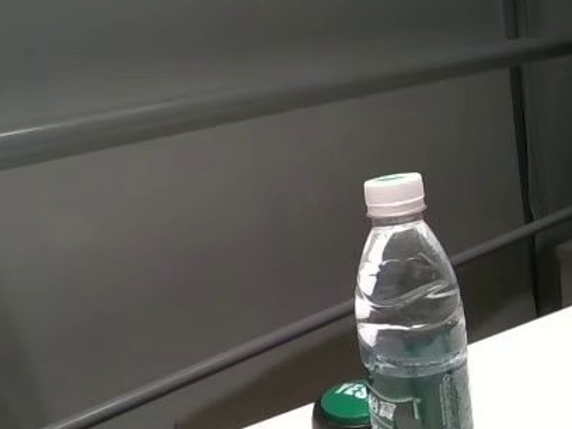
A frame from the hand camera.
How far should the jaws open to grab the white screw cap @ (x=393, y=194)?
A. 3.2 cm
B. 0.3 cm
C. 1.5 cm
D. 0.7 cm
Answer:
A
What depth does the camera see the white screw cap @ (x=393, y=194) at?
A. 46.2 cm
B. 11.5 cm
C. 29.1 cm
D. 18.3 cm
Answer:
C
